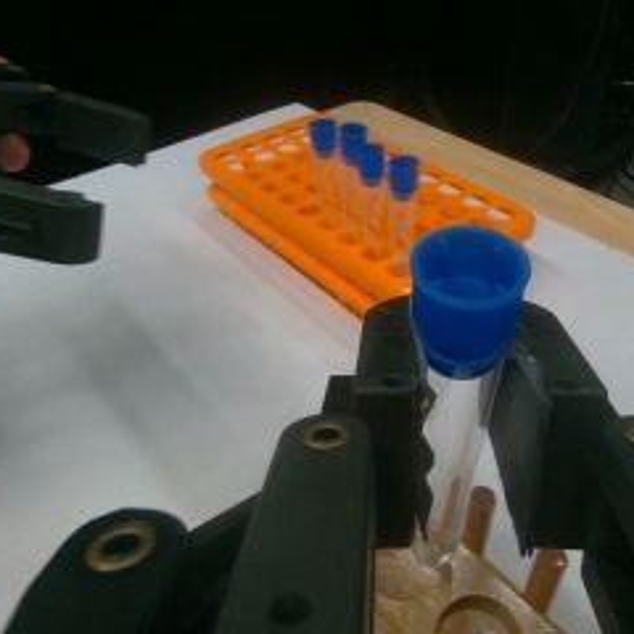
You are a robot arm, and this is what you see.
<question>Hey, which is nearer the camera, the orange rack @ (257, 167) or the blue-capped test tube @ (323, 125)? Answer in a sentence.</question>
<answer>Depth-wise, of the orange rack @ (257, 167) and the blue-capped test tube @ (323, 125), the nearer is the blue-capped test tube.</answer>
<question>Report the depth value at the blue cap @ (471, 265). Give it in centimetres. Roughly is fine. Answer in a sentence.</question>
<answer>The blue cap @ (471, 265) lies at roughly 8 cm from the camera.</answer>
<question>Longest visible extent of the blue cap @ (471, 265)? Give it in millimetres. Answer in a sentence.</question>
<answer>The longest visible dimension of the blue cap @ (471, 265) is 20 mm.</answer>
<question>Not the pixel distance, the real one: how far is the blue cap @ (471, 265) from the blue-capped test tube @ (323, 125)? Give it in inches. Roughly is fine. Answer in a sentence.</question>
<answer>The estimated distance from the blue-capped test tube @ (323, 125) to the blue cap @ (471, 265) is 11 in.</answer>
